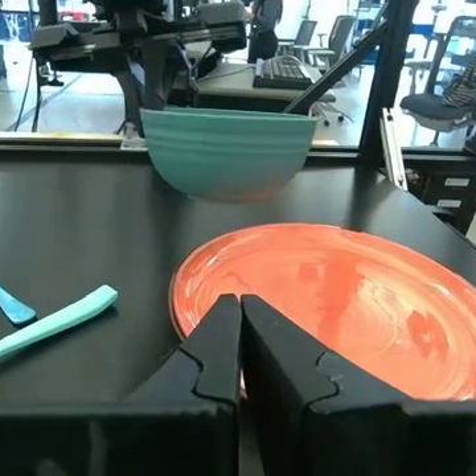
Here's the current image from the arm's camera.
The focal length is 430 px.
Would turning the camera to the right make the plate seen at <382, 304> drift toward the edge of the frame?
A: yes
B: no
B
If the photo were rotated a quarter turn clockwise, would the plate seen at <382, 304> end up nearer the top or bottom?
A: bottom
B: top
A
